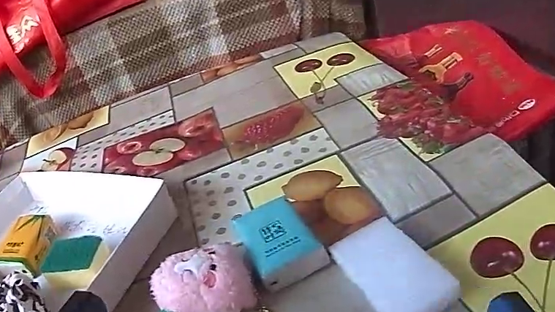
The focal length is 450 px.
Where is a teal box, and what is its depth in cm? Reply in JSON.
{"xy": [284, 250], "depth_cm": 32.2}
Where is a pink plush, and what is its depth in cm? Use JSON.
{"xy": [206, 283], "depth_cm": 29.7}
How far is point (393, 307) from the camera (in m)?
0.270
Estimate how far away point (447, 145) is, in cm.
41.0
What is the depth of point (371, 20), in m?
0.827
